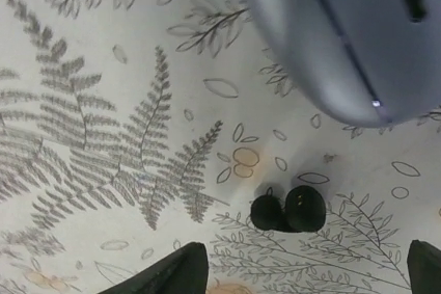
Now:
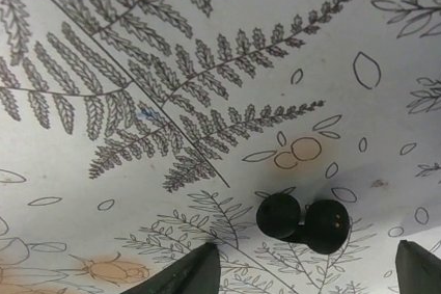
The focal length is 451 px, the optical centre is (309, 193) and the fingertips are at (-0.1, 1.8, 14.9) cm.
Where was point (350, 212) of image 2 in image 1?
[329, 191]
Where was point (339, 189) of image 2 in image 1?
[304, 175]
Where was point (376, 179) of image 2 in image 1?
[322, 155]
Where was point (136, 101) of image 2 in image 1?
[130, 173]
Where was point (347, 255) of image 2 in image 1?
[381, 229]
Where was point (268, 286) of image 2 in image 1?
[347, 279]
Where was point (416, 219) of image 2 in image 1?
[405, 174]
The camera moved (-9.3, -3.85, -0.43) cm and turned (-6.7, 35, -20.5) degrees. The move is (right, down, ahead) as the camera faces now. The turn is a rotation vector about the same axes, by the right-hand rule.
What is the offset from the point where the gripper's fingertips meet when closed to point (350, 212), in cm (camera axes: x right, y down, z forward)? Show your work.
In image 1: (329, 191)
Lens distortion: small
Without the rotation = (329, 191) rotated by (6.7, -35, 20.5) degrees = (38, 84)
Disparity in x = 38 - 350 = -312 px
Pixels from centre = 38 - 309 = -271 px
Depth = (focal length · move right - pixels from centre · move ahead) / disparity = (451 · (-9.3) - (-271) · (-0.43)) / (-312) = (-4194.3 - 116.53) / (-312) = -4310.83 / (-312) = 13.8 cm
Right of the camera = (x - centre x) · depth / focal length = (350 - 309) · 13.8 / 451 = 1.3 cm
Down from the camera = (y - centre y) · depth / focal length = (212 - 193) · 13.8 / 451 = 0.6 cm
From the fingertips = (right, down, depth) - fingertips = (1.3, 0.6, 13.8) - (-0.1, 1.8, 14.9) = (1.4, -1.2, -1.1) cm
Between the fingers? maybe
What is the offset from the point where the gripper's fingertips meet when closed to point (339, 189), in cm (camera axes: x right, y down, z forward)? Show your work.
In image 1: (304, 175)
Lens distortion: small
Without the rotation = (304, 175) rotated by (6.7, -35, 20.5) degrees = (11, 52)
Disparity in x = 11 - 339 = -328 px
Pixels from centre = 11 - 309 = -298 px
Depth = (focal length · move right - pixels from centre · move ahead) / disparity = (451 · (-9.3) - (-298) · (-0.43)) / (-328) = (-4194.3 - 128.14) / (-328) = -4322.44 / (-328) = 13.2 cm
Right of the camera = (x - centre x) · depth / focal length = (339 - 309) · 13.2 / 451 = 0.9 cm
Down from the camera = (y - centre y) · depth / focal length = (189 - 193) · 13.2 / 451 = -0.1 cm
From the fingertips = (right, down, depth) - fingertips = (0.9, -0.1, 13.2) - (-0.1, 1.8, 14.9) = (1.0, -1.9, -1.7) cm
Between the fingers? no
